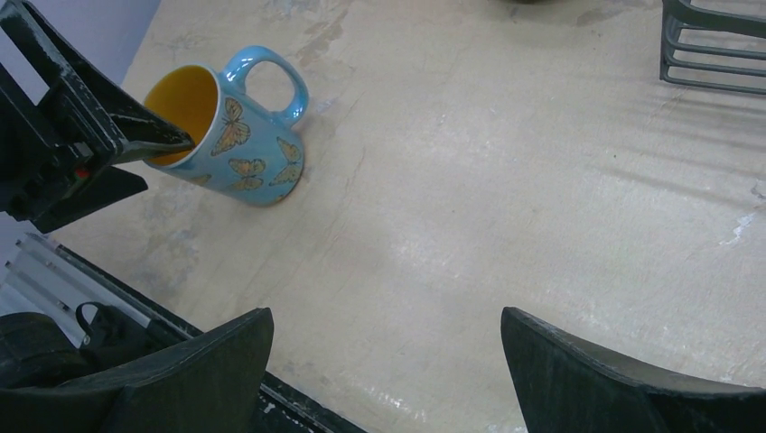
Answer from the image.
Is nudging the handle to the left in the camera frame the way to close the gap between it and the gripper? No.
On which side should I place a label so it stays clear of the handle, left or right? Right.
